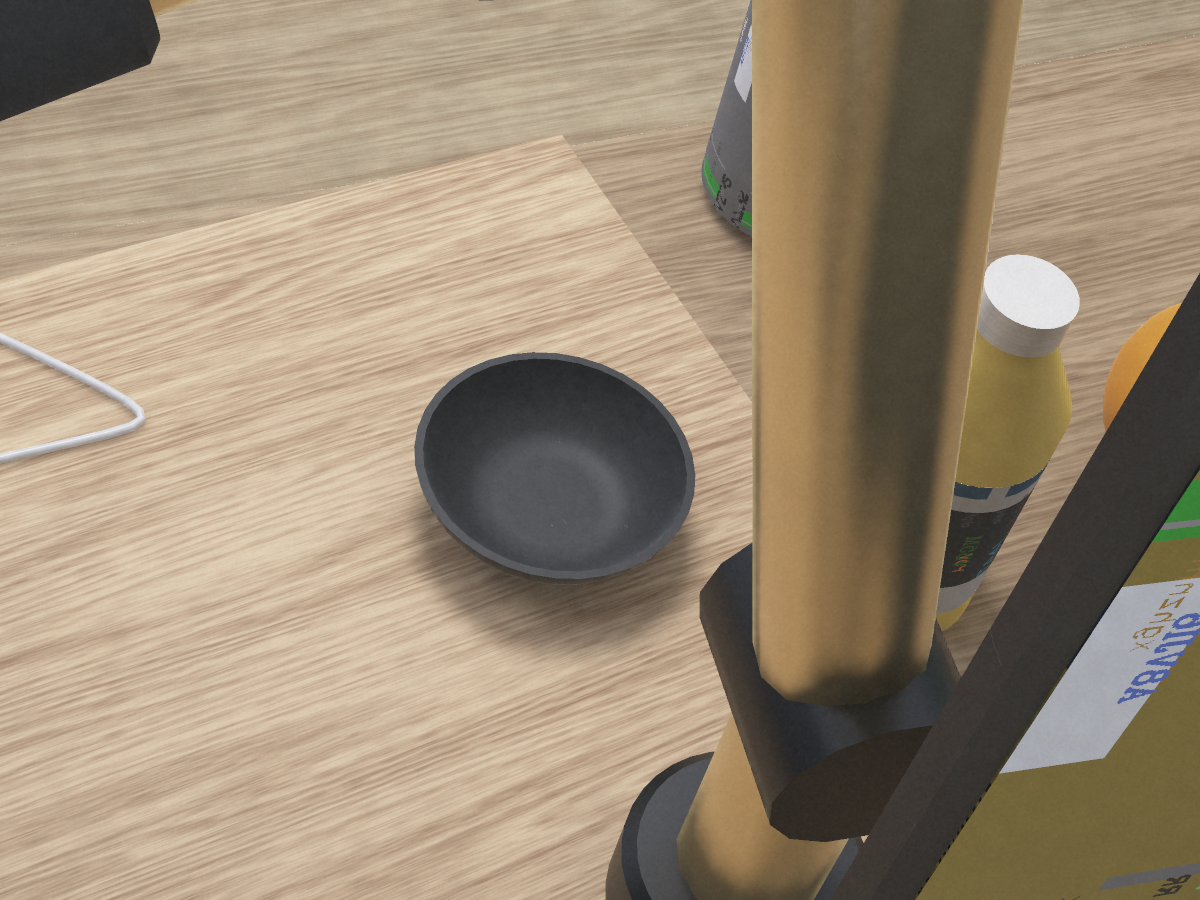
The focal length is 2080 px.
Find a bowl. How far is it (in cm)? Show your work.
Position in the image: (554, 468)
Opposite edges: (416, 468), (693, 468)
Apparent span = 693 - 416 = 277 px
Actual span ≈ 9.6 cm
Distance = focal length · actual span / apparent span = 2080 · 9.6 / 277 = 72.1 cm
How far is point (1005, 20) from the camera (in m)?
0.331
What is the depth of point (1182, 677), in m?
0.311
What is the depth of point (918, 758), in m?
0.329
